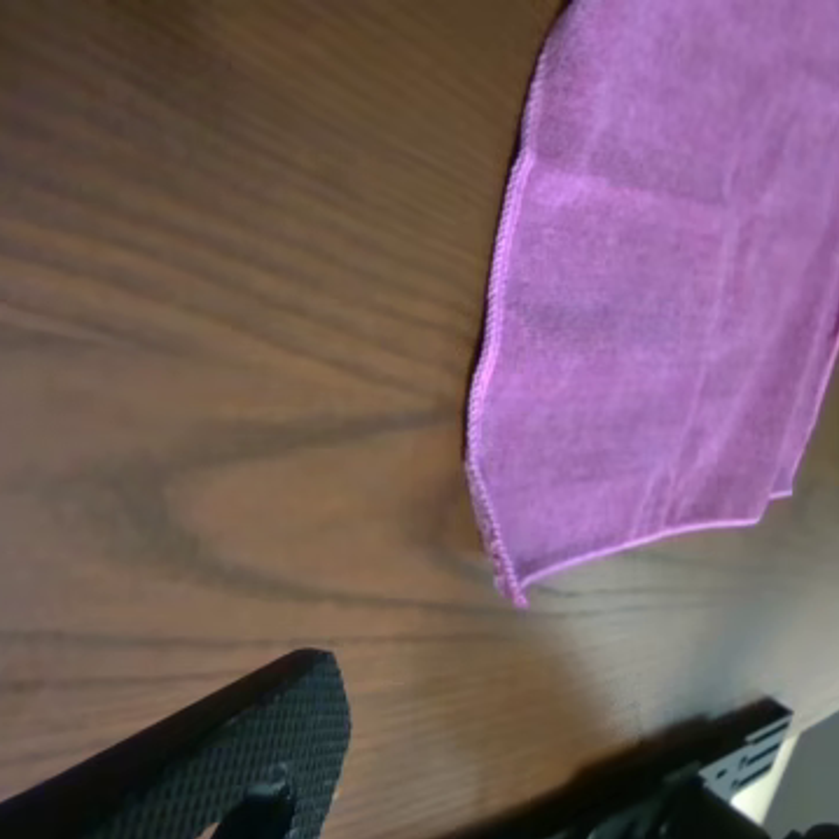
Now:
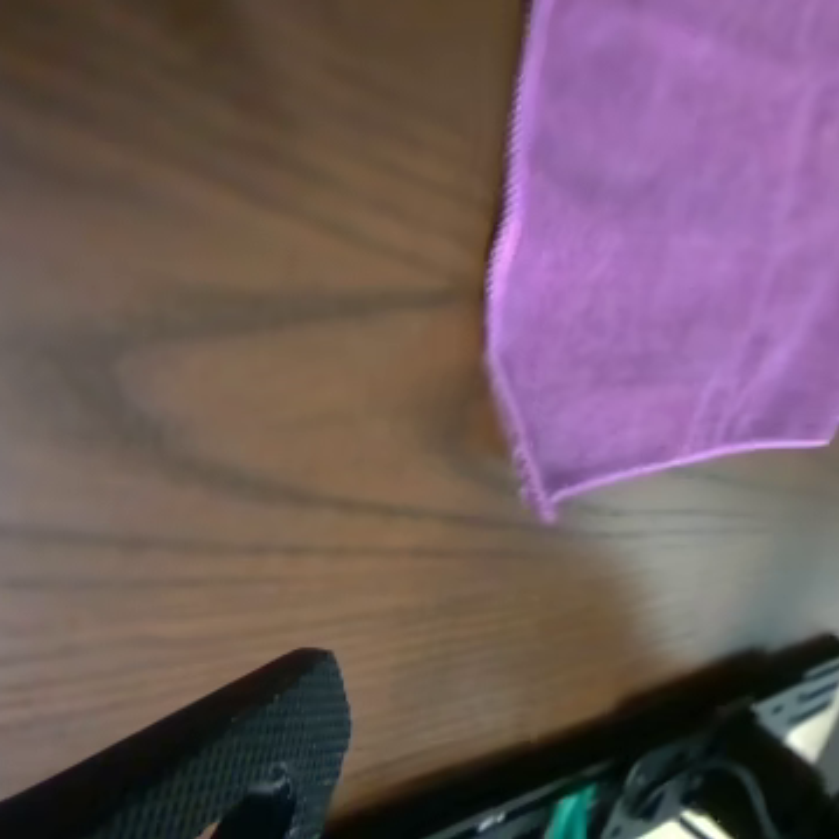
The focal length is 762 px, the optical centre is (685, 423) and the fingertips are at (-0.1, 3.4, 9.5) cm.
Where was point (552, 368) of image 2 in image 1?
[519, 469]
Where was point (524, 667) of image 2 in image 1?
[490, 742]
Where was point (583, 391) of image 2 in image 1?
[545, 488]
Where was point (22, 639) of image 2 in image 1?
[61, 734]
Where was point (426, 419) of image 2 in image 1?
[413, 521]
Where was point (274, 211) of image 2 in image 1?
[295, 354]
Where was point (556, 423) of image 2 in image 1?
[523, 517]
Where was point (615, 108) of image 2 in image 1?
[575, 253]
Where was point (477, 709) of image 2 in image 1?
[448, 785]
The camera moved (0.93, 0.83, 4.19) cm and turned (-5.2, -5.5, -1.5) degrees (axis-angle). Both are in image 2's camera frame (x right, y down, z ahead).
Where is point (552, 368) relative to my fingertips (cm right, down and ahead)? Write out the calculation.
In image 1: (519, 469)
Lens distortion: small
Without the rotation = (519, 469) rotated by (5.2, 5.5, 1.5) degrees = (594, 396)
Disparity in x = 594 - 552 = 42 px
Pixels from centre = 594 - 685 = -91 px
Depth = (focal length × move right - pixels from centre × move ahead) / disparity = (762 × 0.93 - (-91) × 4.19) / 42 = (708.66 - (-381.29)) / 42 = 1089.95 / 42 = 26.0 cm
Right of the camera = (x - centre x) × depth / focal length = (552 - 685) × 26.0 / 762 = -4.5 cm
Down from the camera = (y - centre y) × depth / focal length = (368 - 423) × 26.0 / 762 = -1.9 cm
From the fingertips = (right, down, depth) - fingertips = (-4.5, -1.9, 26.0) - (-0.1, 3.4, 9.5) = (-4.4, -5.3, 16.5) cm
Between the fingers? no
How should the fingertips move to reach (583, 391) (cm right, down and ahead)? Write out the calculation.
In image 1: (545, 488)
Lens distortion: small
Without the rotation = (545, 488) rotated by (5.2, 5.5, 1.5) degrees = (619, 416)
Disparity in x = 619 - 583 = 36 px
Pixels from centre = 619 - 685 = -66 px
Depth = (focal length × move right - pixels from centre × move ahead) / disparity = (762 × 0.93 - (-66) × 4.19) / 36 = (708.66 - (-276.54)) / 36 = 985.2 / 36 = 27.4 cm
Right of the camera = (x - centre x) × depth / focal length = (583 - 685) × 27.4 / 762 = -3.7 cm
Down from the camera = (y - centre y) × depth / focal length = (391 - 423) × 27.4 / 762 = -1.2 cm
From the fingertips = (right, down, depth) - fingertips = (-3.7, -1.2, 27.4) - (-0.1, 3.4, 9.5) = (-3.6, -4.6, 17.9) cm
Between the fingers? no
